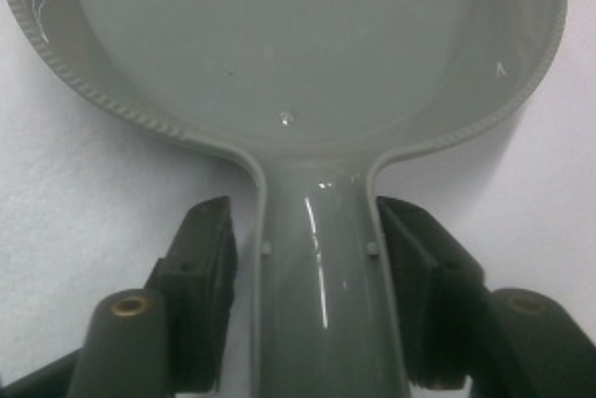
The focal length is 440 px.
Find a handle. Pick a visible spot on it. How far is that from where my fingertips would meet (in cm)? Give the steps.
Where the fingertips would meet: at (298, 235), depth ~ 11.4 cm
Handle: at (330, 378), depth ~ 7.4 cm
Forward = object depth - fingertip depth = 7.4 - 11.4 = -4.0 cm
Right of the fingertips ~ 0.2 cm
Down from the fingertips ~ 2.2 cm
Straight-line distance = sqrt(forward**2 + right**2 + down**2) = sqrt((-4.0)**2 + 0.2**2 + 2.2**2) = 4.6 cm
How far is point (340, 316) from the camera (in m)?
0.079
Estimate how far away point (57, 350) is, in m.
0.113
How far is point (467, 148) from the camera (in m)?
0.149
